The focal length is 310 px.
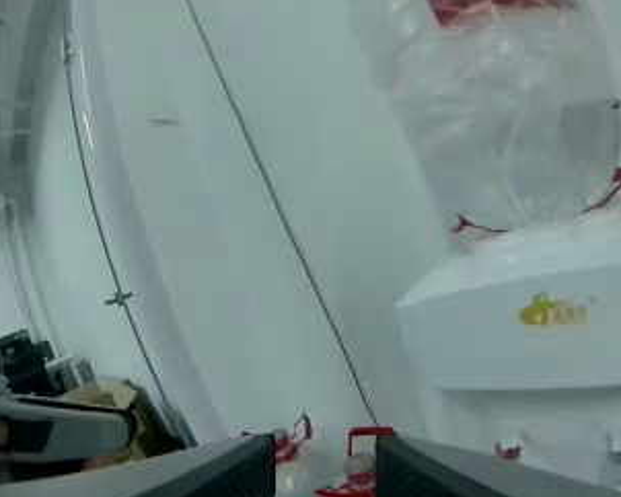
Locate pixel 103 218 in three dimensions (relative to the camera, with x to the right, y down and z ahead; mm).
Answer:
(-529, -86, 725)

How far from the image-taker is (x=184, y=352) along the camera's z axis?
741 millimetres

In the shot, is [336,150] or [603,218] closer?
[603,218]

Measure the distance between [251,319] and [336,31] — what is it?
74.8cm

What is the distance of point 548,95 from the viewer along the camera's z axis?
21.8 cm

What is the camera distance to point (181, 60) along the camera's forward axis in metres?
0.86

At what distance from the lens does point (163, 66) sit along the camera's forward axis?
900 millimetres

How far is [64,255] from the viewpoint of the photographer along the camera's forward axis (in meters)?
2.24

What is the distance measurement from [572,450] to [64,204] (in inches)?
110.09

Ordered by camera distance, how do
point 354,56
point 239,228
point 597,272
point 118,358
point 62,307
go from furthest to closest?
point 62,307 > point 118,358 > point 239,228 > point 354,56 > point 597,272

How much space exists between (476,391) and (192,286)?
72.5 cm

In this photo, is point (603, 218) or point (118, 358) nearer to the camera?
point (603, 218)

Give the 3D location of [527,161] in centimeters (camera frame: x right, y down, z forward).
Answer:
(20.3, -8.8, 25.6)

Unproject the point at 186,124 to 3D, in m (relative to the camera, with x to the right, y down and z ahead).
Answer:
(-0.376, -0.382, 0.897)

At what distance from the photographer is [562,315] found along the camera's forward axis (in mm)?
201

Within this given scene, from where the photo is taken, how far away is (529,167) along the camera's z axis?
0.26m

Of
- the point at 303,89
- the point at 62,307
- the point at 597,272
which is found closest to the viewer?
the point at 597,272

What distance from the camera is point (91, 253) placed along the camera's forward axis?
1764 millimetres

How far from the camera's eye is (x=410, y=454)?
7.9 centimetres

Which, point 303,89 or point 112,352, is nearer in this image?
point 303,89

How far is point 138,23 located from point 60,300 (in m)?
3.10

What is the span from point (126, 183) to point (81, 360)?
3.29 m

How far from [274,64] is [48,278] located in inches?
149.24
